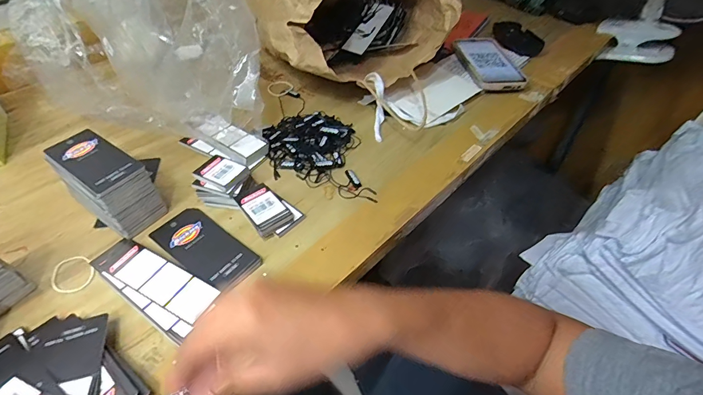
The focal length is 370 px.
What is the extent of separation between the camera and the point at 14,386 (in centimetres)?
26.2

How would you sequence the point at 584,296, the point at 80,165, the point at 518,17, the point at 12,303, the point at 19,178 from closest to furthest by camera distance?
the point at 12,303, the point at 80,165, the point at 19,178, the point at 584,296, the point at 518,17

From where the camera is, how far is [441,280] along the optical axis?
963 mm

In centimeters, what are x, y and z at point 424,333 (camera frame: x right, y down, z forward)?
(4.9, 9.2, 25.0)

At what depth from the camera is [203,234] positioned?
380mm

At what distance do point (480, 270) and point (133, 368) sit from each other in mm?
823

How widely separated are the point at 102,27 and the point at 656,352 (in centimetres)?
68.1

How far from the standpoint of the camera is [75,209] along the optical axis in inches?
16.16

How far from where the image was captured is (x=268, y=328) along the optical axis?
0.20 m

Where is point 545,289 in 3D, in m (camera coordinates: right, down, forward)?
(0.372, 0.176, 0.710)

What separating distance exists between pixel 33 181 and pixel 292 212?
0.33 meters

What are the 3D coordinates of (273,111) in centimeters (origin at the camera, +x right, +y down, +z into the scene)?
(-11.4, -12.6, 54.3)

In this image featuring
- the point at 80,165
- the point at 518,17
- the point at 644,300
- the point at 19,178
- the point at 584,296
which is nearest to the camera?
the point at 80,165

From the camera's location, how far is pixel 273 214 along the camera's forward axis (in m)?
0.38

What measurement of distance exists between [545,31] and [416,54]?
17.68 inches

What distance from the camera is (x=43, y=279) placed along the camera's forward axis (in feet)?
1.16

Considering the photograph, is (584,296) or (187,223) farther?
(584,296)

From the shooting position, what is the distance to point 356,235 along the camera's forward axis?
0.39 meters

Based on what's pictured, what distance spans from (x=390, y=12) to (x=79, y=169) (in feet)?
1.73

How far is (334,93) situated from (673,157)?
0.63m

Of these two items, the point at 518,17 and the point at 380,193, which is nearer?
the point at 380,193

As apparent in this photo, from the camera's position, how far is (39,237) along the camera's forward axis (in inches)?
15.19

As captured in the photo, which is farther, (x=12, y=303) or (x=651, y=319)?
(x=651, y=319)
